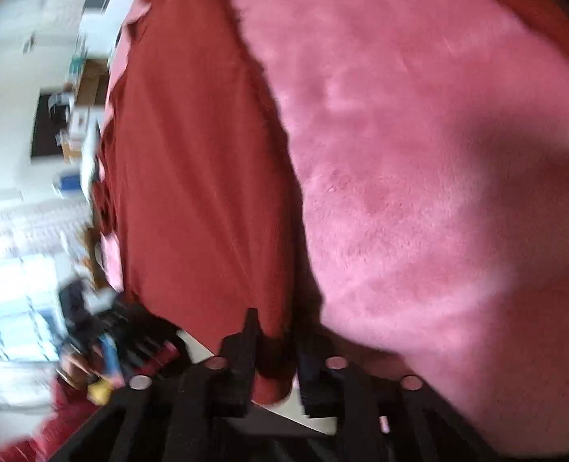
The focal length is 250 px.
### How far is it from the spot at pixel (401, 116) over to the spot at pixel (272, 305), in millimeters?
91 millimeters

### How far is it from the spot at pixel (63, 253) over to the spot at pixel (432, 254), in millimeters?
2295 millimeters

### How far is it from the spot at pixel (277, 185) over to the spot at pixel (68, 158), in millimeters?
2419 millimeters

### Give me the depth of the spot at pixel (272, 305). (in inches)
4.2 inches

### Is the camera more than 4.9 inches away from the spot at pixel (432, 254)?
no

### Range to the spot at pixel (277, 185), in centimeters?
10.8 centimeters

